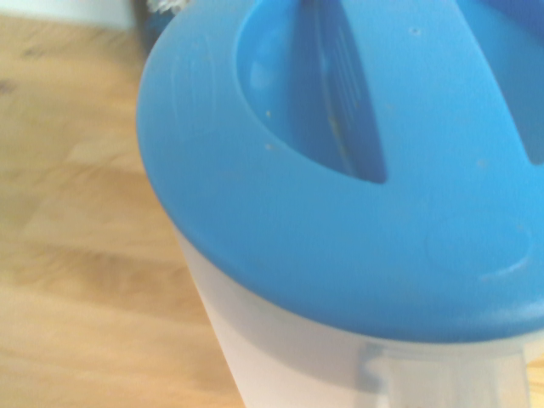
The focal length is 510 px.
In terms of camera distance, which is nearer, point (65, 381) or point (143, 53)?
point (65, 381)

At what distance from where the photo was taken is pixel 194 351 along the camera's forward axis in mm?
400

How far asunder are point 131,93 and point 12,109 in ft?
0.417

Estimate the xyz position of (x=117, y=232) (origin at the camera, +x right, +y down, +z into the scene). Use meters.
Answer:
(-0.141, 0.030, 0.469)

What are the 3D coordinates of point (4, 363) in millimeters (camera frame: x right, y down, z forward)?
(-200, 123, 388)

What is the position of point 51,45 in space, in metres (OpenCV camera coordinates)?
(-0.275, -0.191, 0.646)

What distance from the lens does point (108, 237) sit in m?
0.465

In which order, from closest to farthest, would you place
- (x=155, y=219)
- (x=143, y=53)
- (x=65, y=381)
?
(x=65, y=381) → (x=155, y=219) → (x=143, y=53)

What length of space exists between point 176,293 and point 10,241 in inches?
6.20

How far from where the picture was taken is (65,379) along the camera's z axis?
0.383m

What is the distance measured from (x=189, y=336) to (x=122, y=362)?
52 mm

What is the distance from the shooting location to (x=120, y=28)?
672 mm

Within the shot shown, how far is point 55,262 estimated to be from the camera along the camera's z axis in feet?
1.463

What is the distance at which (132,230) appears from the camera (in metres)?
0.471

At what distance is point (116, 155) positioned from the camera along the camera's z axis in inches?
20.86

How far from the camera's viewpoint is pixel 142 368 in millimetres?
390

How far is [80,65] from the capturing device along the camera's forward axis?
0.624 m

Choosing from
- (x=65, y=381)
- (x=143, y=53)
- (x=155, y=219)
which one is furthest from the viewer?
(x=143, y=53)

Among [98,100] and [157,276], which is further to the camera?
[98,100]

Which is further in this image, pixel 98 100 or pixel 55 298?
pixel 98 100

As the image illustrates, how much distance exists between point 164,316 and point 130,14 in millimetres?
418

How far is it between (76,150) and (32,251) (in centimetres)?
12.5

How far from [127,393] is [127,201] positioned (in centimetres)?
18.4
